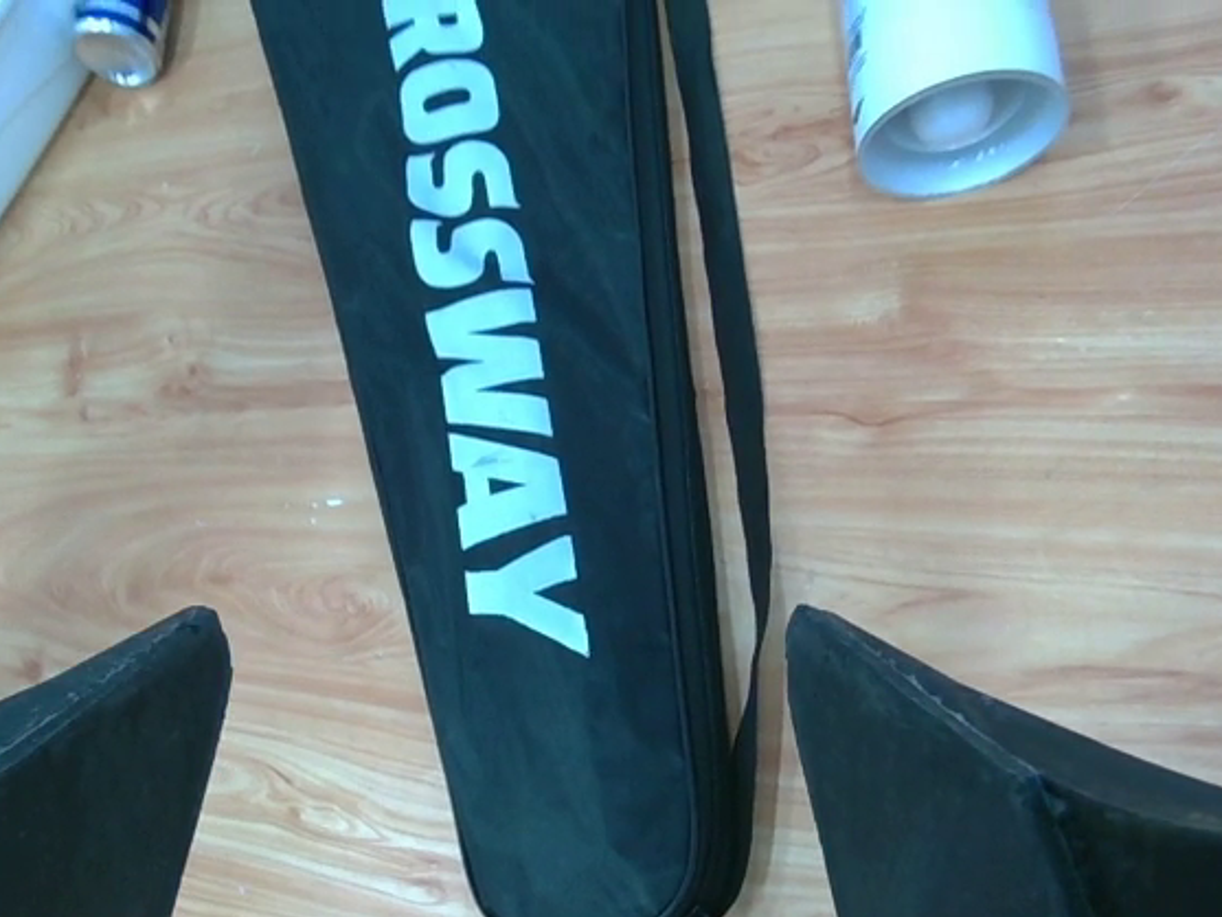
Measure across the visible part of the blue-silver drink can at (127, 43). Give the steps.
Actual size ≈ 5.0 cm
Edge pixels: (75, 43), (165, 43)
Size in pixels = 165 - 75 = 90 px
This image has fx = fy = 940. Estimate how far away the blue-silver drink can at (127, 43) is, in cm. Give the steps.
Depth = focal length * actual size / size in pixels = 940 * 5.0 / 90 = 52.2 cm
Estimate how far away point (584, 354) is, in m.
0.37
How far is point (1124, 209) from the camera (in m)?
0.32
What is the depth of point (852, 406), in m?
0.34
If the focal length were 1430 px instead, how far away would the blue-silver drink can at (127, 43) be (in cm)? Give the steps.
Depth = focal length * actual size / size in pixels = 1430 * 5.0 / 90 = 79.4 cm
